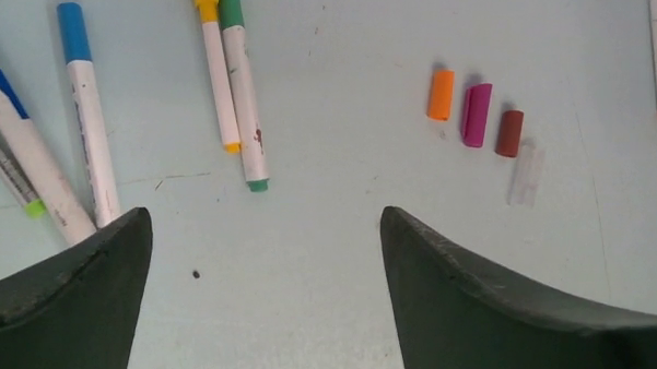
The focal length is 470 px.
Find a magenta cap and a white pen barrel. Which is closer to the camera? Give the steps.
Magenta cap: pixel (478, 93), depth: about 29.9 cm
White pen barrel: pixel (211, 27), depth: about 25.7 cm
Comparison: 25.7 < 29.9
Answer: white pen barrel
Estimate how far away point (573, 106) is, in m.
0.329
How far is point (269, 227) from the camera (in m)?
0.273
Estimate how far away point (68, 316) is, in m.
0.086
